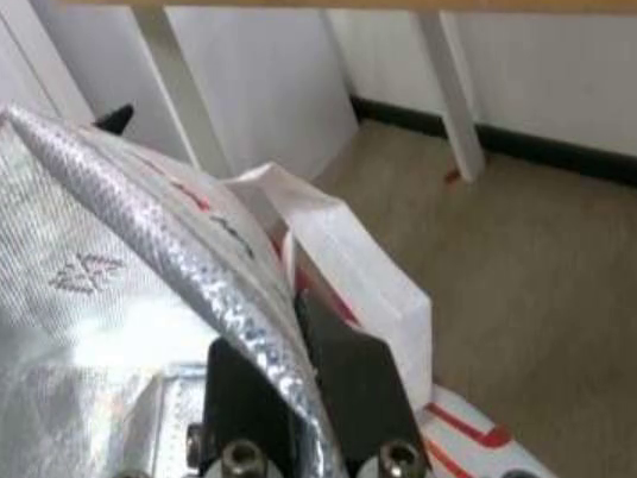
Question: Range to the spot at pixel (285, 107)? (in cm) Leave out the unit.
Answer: 155.1

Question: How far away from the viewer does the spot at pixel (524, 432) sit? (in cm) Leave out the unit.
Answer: 91.8

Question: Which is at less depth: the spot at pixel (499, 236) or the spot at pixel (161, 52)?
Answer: spot at pixel (161, 52)

